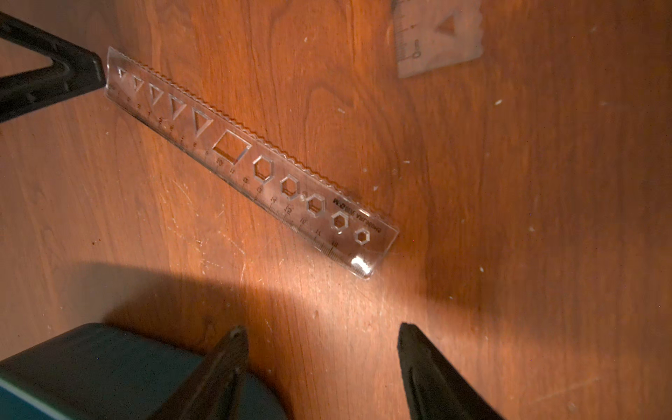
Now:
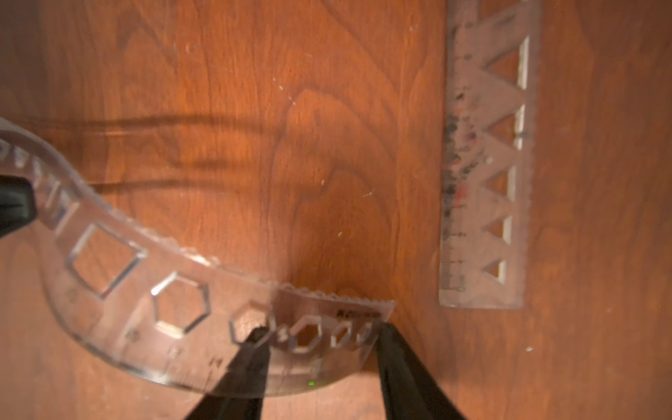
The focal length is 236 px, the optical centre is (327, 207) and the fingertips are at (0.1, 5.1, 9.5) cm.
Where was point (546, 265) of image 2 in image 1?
[507, 0]
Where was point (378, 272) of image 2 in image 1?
[341, 64]
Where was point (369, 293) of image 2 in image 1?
[336, 88]
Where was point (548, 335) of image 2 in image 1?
[519, 81]
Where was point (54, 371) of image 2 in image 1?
[146, 205]
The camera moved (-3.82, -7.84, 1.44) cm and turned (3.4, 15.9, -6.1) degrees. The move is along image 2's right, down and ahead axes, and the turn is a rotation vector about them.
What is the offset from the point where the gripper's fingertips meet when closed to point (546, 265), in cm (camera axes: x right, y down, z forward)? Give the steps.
In image 1: (507, 0)
Lens distortion: small
Corrected for the turn = (507, 0) rotated by (-3.4, -15.9, 6.1) degrees = (430, 65)
Parallax in y = 65 - 265 = -200 px
Pixels from centre = 65 - 207 = -142 px
Depth = (focal length · move down - pixels from centre · move ahead) / parallax = (236 · (-7.84) - (-142) · 1.44) / (-200) = (-1850.24 - (-204.48)) / (-200) = -1645.76 / (-200) = 8.2 cm
Right of the camera = (x - centre x) · depth / focal length = (546 - 327) · 8.2 / 236 = 7.6 cm
Down from the camera = (y - centre y) · depth / focal length = (265 - 207) · 8.2 / 236 = 2.0 cm
Offset = (right, down, depth) - fingertips = (7.6, 2.0, 8.2) - (0.1, 5.1, 9.5) = (7.5, -3.1, -1.3) cm
Between the fingers? no
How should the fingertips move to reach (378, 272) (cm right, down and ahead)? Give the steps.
In image 1: (341, 64)
Lens distortion: small, but non-square pixels can throw off triangulation
Estimated depth ≈ 9.3 cm
Right of the camera ≈ 2.1 cm
Down from the camera ≈ 2.4 cm
Offset = (right, down, depth) - fingertips = (2.1, 2.4, 9.3) - (0.1, 5.1, 9.5) = (2.0, -2.7, -0.2) cm
Between the fingers? no
